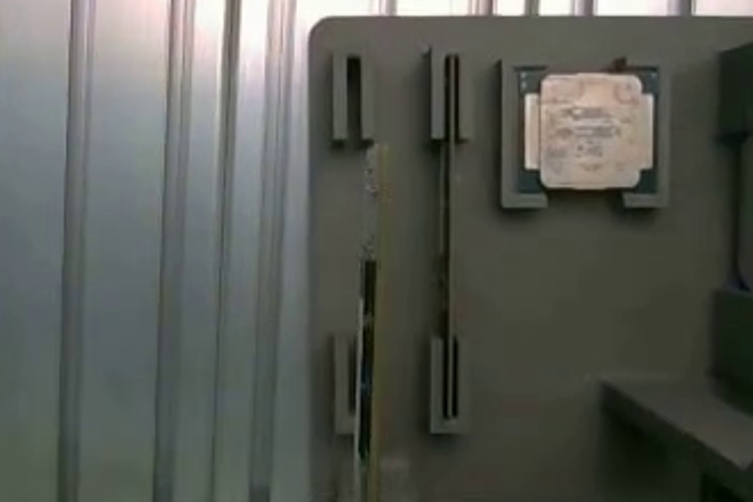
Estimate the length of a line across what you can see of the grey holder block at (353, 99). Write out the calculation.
Real size: about 3.4 cm
Endpoints: (353, 53), (353, 142)
Apparent size = 142 - 53 = 89 px
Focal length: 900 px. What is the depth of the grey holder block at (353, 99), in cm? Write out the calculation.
Distance from the camera = focal length * real size / apparent size = 900 * 3.4 / 89 = 34.4 cm
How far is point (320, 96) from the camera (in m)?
0.350
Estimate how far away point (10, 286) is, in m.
0.361
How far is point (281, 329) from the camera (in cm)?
36.2
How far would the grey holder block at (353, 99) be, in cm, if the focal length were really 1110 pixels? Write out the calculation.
Distance from the camera = focal length * real size / apparent size = 1110 * 3.4 / 89 = 42.4 cm
